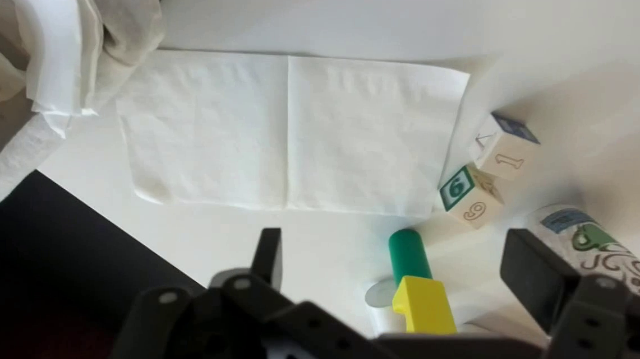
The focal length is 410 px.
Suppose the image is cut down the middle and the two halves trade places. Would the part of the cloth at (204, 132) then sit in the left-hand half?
No
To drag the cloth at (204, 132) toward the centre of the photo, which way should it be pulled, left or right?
Right
